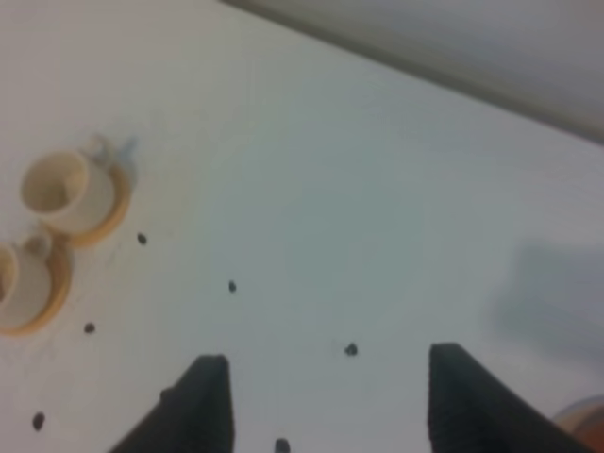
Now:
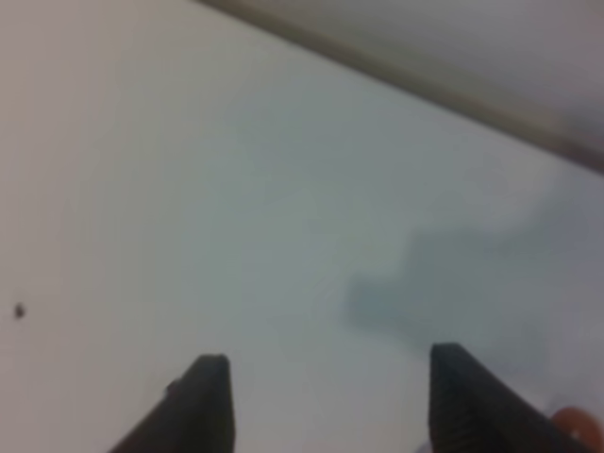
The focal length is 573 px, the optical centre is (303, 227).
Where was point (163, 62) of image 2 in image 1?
[342, 99]
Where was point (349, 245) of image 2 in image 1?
[494, 250]
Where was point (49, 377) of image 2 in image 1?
[251, 338]
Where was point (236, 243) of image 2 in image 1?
[396, 244]
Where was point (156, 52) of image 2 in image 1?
[336, 91]
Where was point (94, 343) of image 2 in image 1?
[285, 315]
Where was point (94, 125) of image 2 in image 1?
[287, 148]
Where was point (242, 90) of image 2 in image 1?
[404, 121]
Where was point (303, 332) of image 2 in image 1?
[452, 319]
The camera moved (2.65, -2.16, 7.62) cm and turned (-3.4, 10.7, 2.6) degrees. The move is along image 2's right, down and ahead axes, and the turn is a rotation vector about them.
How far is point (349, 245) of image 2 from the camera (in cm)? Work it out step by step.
Same point in image 1: (494, 250)
Lens distortion: small
Corrected for the turn = (494, 250) rotated by (3.4, -10.7, -2.6) degrees = (381, 210)
Parallax in y = 210 - 245 = -35 px
Pixels from centre = 210 - 227 = -17 px
Depth = (focal length * move down - pixels from centre * move ahead) / parallax = (573 * (-2.16) - (-17) * 7.62) / (-35) = (-1237.68 - (-129.54)) / (-35) = -1108.14 / (-35) = 31.7 cm
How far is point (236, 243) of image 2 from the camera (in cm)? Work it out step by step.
Same point in image 1: (396, 244)
Lens distortion: small
Corrected for the turn = (396, 244) rotated by (3.4, -10.7, -2.6) degrees = (288, 208)
Parallax in x = 288 - 236 = 52 px
Pixels from centre = 288 - 303 = -15 px
Depth = (focal length * move right - pixels from centre * move ahead) / parallax = (573 * 2.65 - (-15) * 7.62) / 52 = (1518.45 - (-114.3)) / 52 = 1632.75 / 52 = 31.4 cm
